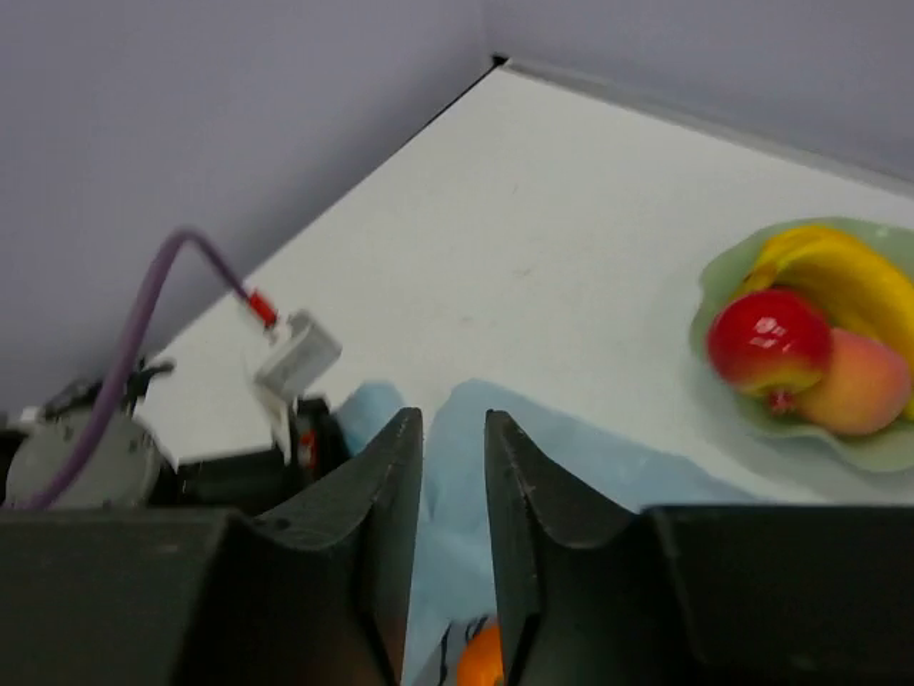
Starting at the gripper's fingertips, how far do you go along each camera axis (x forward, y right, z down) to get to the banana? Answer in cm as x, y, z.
(27.9, 28.8, -7.9)

